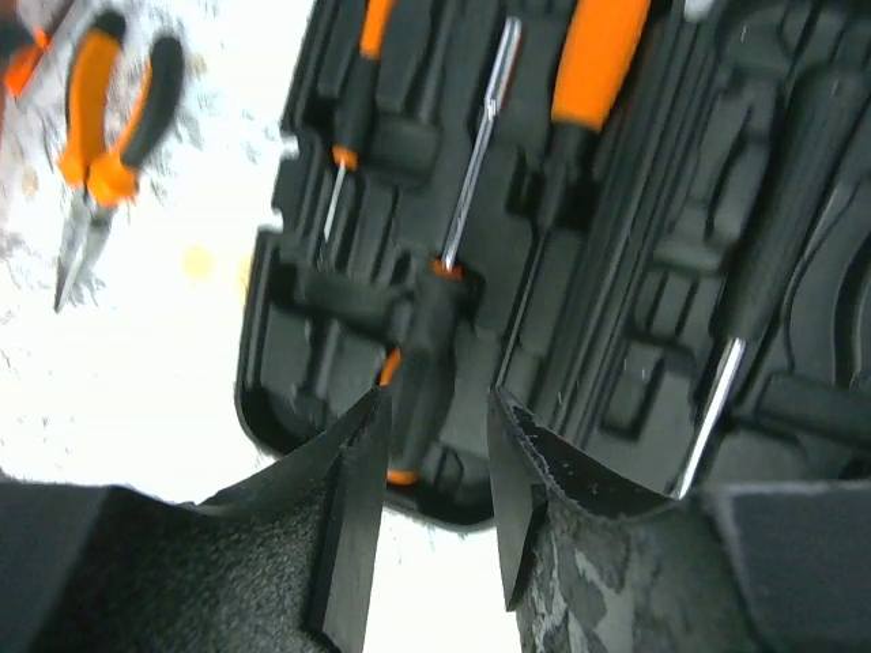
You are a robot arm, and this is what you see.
Using clock directions with 12 straight ahead, is the case at (613, 361) nearer 9 o'clock or 3 o'clock for someone in front of the camera facing it?
=> 9 o'clock.
If the gripper pushed the fat orange handle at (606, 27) sideways away from itself, which way would the fat orange handle slide, right or left, from the camera's view?
=> Right.
